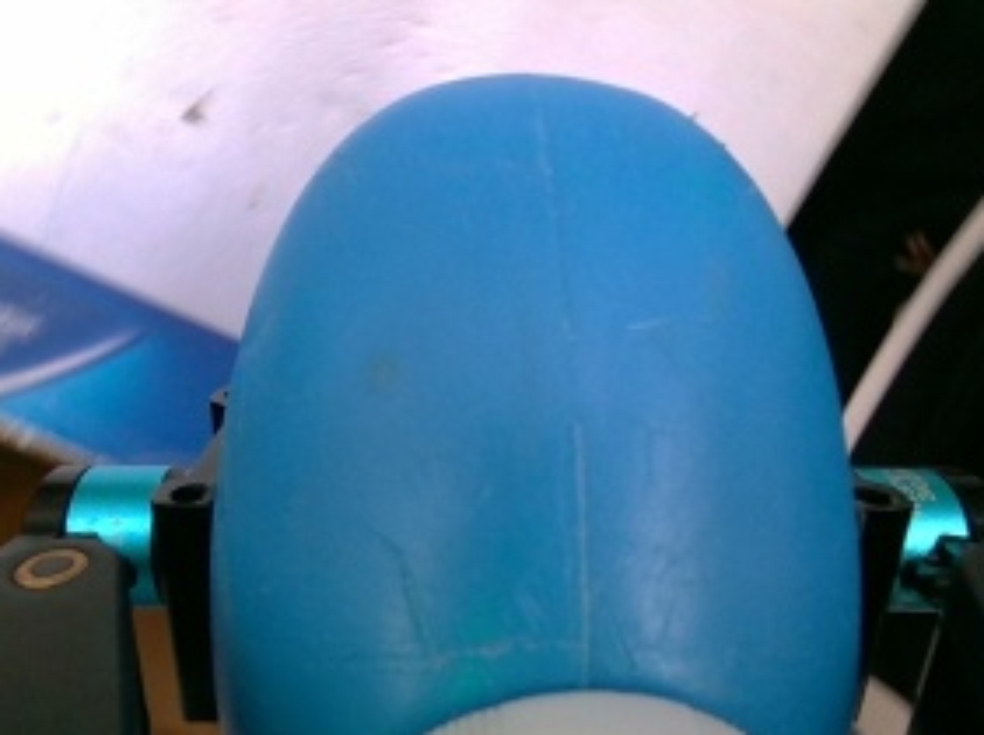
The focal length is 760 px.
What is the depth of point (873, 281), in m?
0.423
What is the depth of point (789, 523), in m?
0.066
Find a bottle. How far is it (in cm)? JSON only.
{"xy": [534, 456], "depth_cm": 6.4}
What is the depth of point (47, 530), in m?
0.086
